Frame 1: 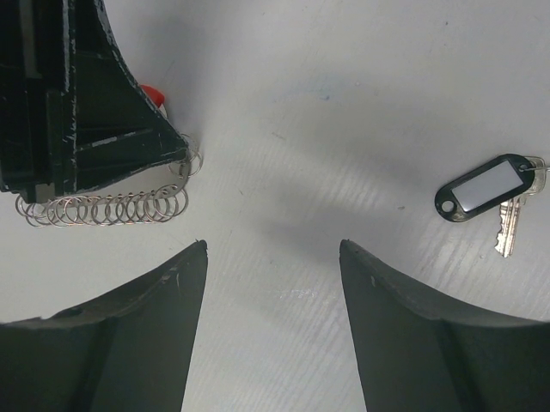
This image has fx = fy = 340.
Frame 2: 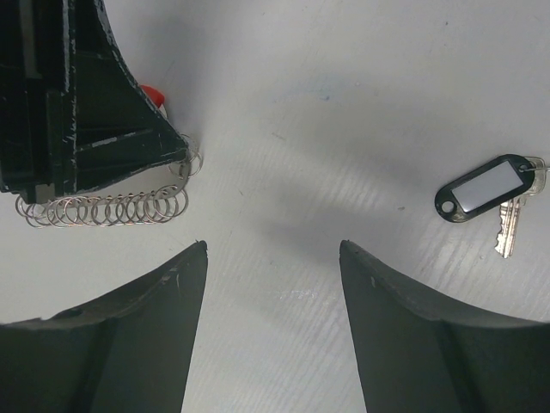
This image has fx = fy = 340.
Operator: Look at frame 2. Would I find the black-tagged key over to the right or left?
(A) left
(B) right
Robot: (B)
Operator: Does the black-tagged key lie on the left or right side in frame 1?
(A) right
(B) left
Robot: (A)
